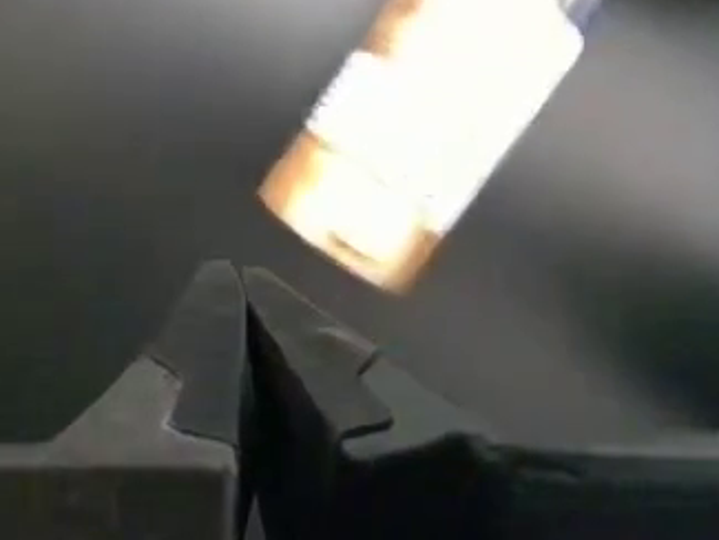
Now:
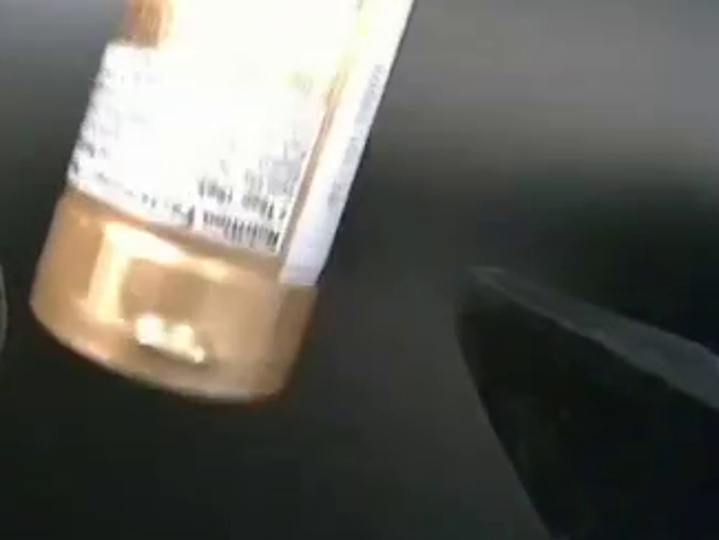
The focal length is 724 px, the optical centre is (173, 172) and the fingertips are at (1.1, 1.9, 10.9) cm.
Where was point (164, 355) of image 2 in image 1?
[347, 245]
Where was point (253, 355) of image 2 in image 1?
[395, 264]
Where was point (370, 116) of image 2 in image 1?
[508, 150]
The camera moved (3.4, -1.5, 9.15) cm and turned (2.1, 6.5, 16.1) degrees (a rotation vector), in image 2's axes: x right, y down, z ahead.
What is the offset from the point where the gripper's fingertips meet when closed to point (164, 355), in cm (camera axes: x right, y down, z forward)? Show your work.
Same point in image 1: (347, 245)
Lens distortion: small
Corrected for the turn = (347, 245) rotated by (-2.1, -6.5, -16.1) degrees = (280, 231)
Disparity in y = 231 - 355 = -124 px
Pixels from centre = 231 - 172 = 59 px
Depth = (focal length · move down - pixels from centre · move ahead) / disparity = (724 · (-1.5) - 59 · 9.15) / (-124) = (-1086 - 539.85) / (-124) = -1625.85 / (-124) = 13.1 cm
Right of the camera = (x - centre x) · depth / focal length = (164 - 173) · 13.1 / 724 = -0.2 cm
Down from the camera = (y - centre y) · depth / focal length = (355 - 172) · 13.1 / 724 = 3.3 cm
From the fingertips = (right, down, depth) - fingertips = (-0.2, 3.3, 13.1) - (1.1, 1.9, 10.9) = (-1.3, 1.4, 2.2) cm
Between the fingers? no
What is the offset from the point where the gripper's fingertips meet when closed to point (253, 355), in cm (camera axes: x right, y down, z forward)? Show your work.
Same point in image 1: (395, 264)
Lens distortion: small
Corrected for the turn = (395, 264) rotated by (-2.1, -6.5, -16.1) degrees = (329, 235)
Disparity in y = 235 - 355 = -120 px
Pixels from centre = 235 - 172 = 63 px
Depth = (focal length · move down - pixels from centre · move ahead) / disparity = (724 · (-1.5) - 63 · 9.15) / (-120) = (-1086 - 576.45) / (-120) = -1662.45 / (-120) = 13.9 cm
Right of the camera = (x - centre x) · depth / focal length = (253 - 173) · 13.9 / 724 = 1.5 cm
Down from the camera = (y - centre y) · depth / focal length = (355 - 172) · 13.9 / 724 = 3.5 cm
From the fingertips = (right, down, depth) - fingertips = (1.5, 3.5, 13.9) - (1.1, 1.9, 10.9) = (0.4, 1.6, 3.0) cm
Between the fingers? no
